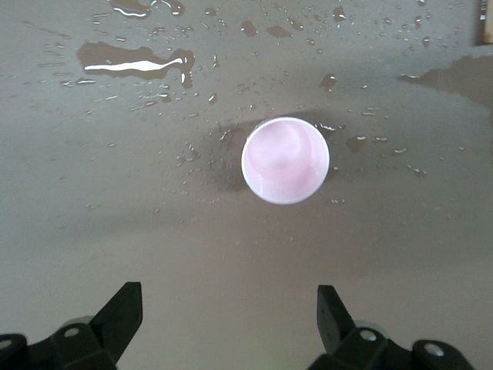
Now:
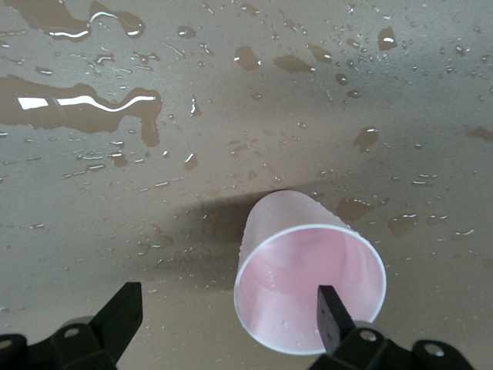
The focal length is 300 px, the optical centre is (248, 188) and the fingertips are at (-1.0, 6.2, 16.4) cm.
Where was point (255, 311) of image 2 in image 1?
[257, 183]
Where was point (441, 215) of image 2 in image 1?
[383, 137]
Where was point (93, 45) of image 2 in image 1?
[151, 21]
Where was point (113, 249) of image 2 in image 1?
[160, 162]
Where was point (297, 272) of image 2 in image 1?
[281, 172]
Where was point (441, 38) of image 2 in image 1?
[375, 13]
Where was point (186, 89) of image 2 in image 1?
[210, 49]
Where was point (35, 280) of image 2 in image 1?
[107, 184]
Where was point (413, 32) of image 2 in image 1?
[356, 9]
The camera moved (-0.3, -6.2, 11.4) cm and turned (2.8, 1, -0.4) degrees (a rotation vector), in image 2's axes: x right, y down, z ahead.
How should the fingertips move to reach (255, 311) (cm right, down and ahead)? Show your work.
Match in image 1: (257, 183)
Lens distortion: small
Corrected for the turn = (257, 183) rotated by (-2.8, -1, 0.4) degrees = (252, 198)
Disparity in y = 198 - 311 = -113 px
Pixels from centre = 198 - 188 = 10 px
Depth = (focal length · move down - pixels from centre · move ahead) / disparity = (300 · (-6.2) - 10 · 11.4) / (-113) = (-1860 - 114) / (-113) = -1974 / (-113) = 17.5 cm
Right of the camera = (x - centre x) · depth / focal length = (255 - 248) · 17.5 / 300 = 0.4 cm
Down from the camera = (y - centre y) · depth / focal length = (311 - 188) · 17.5 / 300 = 7.2 cm
From the fingertips = (right, down, depth) - fingertips = (0.4, 7.2, 17.5) - (-1.0, 6.2, 16.4) = (1.4, 1.0, 1.1) cm
Between the fingers? maybe
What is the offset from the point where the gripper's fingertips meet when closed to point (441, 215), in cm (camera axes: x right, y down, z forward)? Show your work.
Match in image 1: (383, 137)
Lens distortion: small
Corrected for the turn = (383, 137) rotated by (-2.8, -1, 0.4) degrees = (376, 153)
Disparity in x = 376 - 441 = -65 px
Pixels from centre = 376 - 248 = 128 px
Depth = (focal length · move right - pixels from centre · move ahead) / disparity = (300 · (-0.3) - 128 · 11.4) / (-65) = (-90 - 1459.2) / (-65) = -1549.2 / (-65) = 23.8 cm
Right of the camera ≈ 15.5 cm
Down from the camera ≈ 2.2 cm
From the fingertips = (right, down, depth) - fingertips = (15.5, 2.2, 23.8) - (-1.0, 6.2, 16.4) = (16.5, -4.0, 7.4) cm
Between the fingers? no
